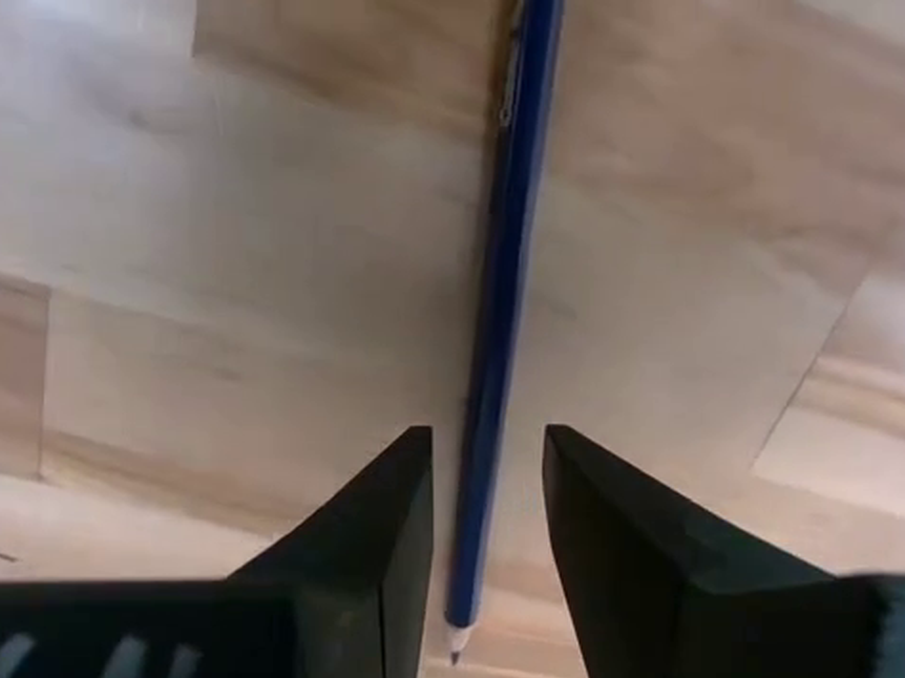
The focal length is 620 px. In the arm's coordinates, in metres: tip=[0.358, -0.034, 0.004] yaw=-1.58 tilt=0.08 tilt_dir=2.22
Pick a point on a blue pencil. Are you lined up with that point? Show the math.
Blue pencil: at (516, 190)
Spot straight below the gripper: (494, 418)
Offset right in the image ≈ 0.002 m
Offset up in the image ≈ 0.043 m
Image right, in the arm's axes = (cos(yaw), sin(yaw)) = (cos(-1.58), sin(-1.58)) = (-0.009, -1.000)
Image up, in the arm's axes = (-sin(yaw), cos(yaw)) = (1.000, -0.009)
Move = offset right × image right + offset up × image up = 0.002 × (-0.009, -1.000) + 0.043 × (1.000, -0.009) = (0.043, -0.002) m
Target = tip + move = (0.358, -0.034) + (0.043, -0.002) = (0.401, -0.036) m
Length of the move = √(0.043² + (-0.002)²) = 0.043 m
Lined up (within 0.02 m)? 0.043 ≥ 0.02, so no
